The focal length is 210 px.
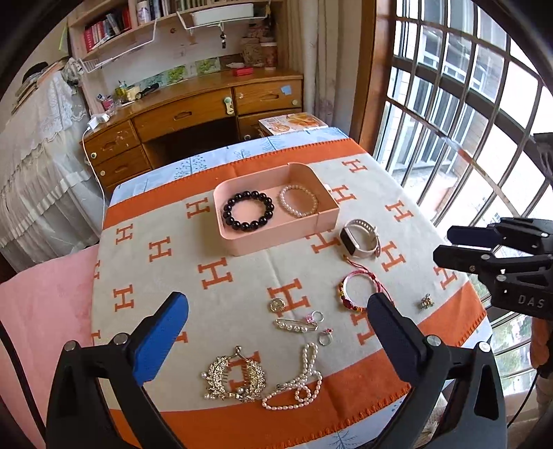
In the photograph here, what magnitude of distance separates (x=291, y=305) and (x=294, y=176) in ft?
0.775

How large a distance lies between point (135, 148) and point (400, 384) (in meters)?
1.243

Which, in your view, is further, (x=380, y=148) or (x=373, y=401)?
(x=380, y=148)

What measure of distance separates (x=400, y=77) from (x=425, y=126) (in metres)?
0.291

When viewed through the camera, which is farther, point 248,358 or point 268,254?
point 268,254

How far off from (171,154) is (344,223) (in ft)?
4.032

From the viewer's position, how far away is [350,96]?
766 mm

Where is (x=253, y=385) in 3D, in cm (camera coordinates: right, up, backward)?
(-2.7, -18.3, -20.9)

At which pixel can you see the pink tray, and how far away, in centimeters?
(238, 241), 29.0 centimeters

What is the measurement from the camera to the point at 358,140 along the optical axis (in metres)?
0.854

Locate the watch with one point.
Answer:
(359, 238)

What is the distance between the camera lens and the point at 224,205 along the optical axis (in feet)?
1.215

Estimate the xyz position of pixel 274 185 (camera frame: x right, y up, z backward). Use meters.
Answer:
(-0.001, 0.092, -0.397)

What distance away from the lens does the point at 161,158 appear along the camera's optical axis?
1.051 m

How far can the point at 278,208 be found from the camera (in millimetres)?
370

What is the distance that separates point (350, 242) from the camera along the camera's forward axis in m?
0.302

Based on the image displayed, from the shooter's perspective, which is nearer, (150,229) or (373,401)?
(373,401)

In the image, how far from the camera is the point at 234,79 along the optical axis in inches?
31.26

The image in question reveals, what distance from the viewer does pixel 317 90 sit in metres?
0.858
